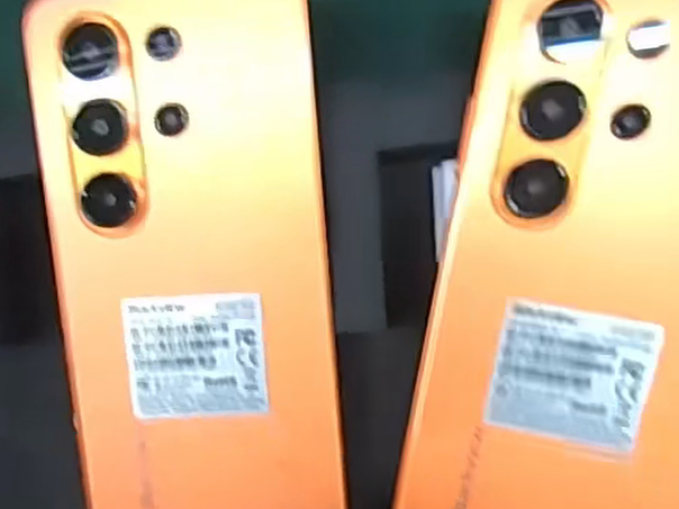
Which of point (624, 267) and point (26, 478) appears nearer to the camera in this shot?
point (624, 267)

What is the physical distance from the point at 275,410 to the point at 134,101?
0.094 metres

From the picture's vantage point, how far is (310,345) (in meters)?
0.228

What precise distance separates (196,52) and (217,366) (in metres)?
0.087

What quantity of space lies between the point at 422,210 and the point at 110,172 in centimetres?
8.7

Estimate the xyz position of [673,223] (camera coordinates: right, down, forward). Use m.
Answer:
(0.084, -0.008, 0.222)

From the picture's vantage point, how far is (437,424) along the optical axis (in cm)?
22.7

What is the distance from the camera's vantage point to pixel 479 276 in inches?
8.81

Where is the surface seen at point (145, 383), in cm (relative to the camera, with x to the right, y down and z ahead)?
(-5.6, 3.7, 23.2)

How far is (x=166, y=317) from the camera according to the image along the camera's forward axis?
0.749 ft

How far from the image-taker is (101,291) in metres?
0.228

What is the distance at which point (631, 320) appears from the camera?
8.83 inches

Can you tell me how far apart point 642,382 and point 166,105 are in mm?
146

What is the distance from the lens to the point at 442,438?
0.747 feet

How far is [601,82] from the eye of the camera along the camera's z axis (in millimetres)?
216

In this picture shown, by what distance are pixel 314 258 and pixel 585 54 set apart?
85 mm

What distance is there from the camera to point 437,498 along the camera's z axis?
0.230 metres

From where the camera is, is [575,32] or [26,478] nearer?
[575,32]

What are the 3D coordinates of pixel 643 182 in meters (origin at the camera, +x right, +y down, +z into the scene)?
(0.076, -0.018, 0.221)

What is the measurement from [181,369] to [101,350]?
24mm
